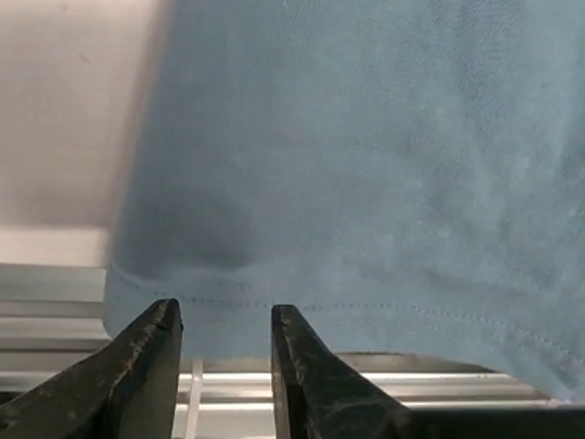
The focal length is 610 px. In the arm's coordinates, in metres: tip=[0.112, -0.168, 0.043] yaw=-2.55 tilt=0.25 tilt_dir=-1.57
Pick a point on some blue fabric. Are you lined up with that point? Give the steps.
Blue fabric: at (453, 116)
Going straight down, the gripper lands at: (214, 253)
Gap right in the image ≈ 0.060 m
Gap up in the image ≈ 0.038 m
Image right, in the arm's axes = (cos(yaw), sin(yaw)) = (cos(-2.55), sin(-2.55)) = (-0.830, -0.558)
Image up, in the arm's axes = (-sin(yaw), cos(yaw)) = (0.558, -0.830)
Move = gap right × image right + gap up × image up = 0.060 × (-0.830, -0.558) + 0.038 × (0.558, -0.830) = (-0.029, -0.065) m
Goal = tip + move = (0.112, -0.168) + (-0.029, -0.065) = (0.083, -0.233) m
Length of the move = √((-0.029)² + (-0.065)²) = 0.071 m
Lined up (within 0.02 m)? 0.071 ≥ 0.02, so no
